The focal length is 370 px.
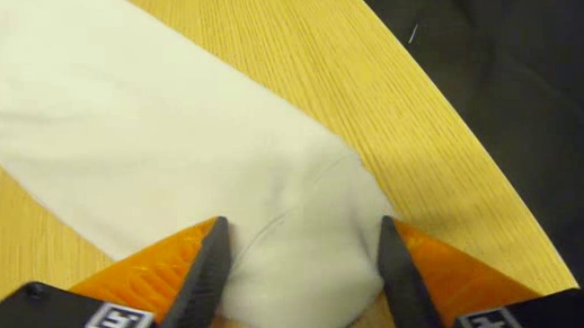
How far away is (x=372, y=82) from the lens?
7.36 inches

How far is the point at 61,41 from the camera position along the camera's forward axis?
0.228 m

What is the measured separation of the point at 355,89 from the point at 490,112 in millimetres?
524

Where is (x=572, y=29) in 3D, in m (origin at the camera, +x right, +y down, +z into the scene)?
(0.394, -0.183, 0.361)

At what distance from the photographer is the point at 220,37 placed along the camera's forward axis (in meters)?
0.220

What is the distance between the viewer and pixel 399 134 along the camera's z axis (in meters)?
0.168

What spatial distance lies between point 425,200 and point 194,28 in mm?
194

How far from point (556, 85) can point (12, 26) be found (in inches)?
27.39

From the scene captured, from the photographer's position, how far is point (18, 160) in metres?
0.165

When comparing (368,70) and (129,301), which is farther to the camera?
(368,70)

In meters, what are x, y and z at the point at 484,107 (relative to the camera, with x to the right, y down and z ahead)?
(0.359, -0.103, 0.603)

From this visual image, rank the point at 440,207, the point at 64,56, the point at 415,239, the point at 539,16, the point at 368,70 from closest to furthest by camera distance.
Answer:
the point at 415,239 → the point at 440,207 → the point at 368,70 → the point at 64,56 → the point at 539,16

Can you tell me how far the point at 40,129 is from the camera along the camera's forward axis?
18.0 cm

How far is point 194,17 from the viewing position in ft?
0.781

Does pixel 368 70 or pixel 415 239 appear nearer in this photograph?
pixel 415 239

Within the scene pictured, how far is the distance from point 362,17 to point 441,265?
189 millimetres

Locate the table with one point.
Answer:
[313, 40]

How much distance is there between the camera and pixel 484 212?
5.65 inches
